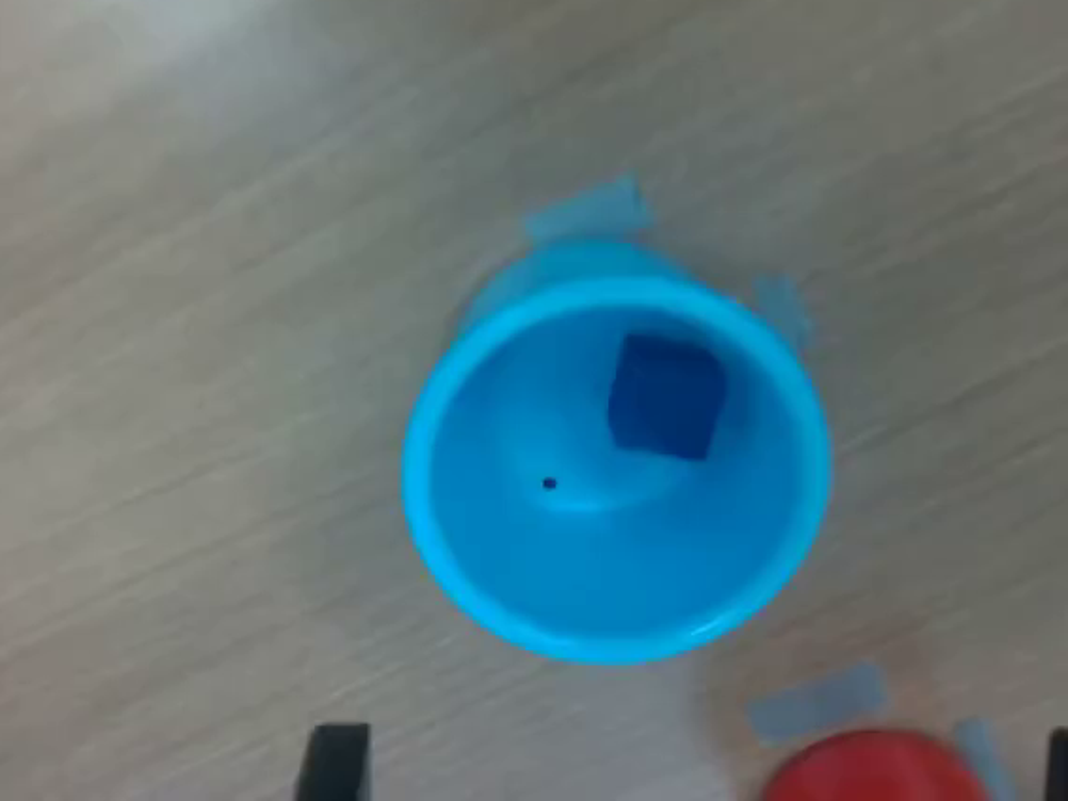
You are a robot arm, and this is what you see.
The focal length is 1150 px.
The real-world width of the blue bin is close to 0.099 m.
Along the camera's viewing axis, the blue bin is 0.334 m out.
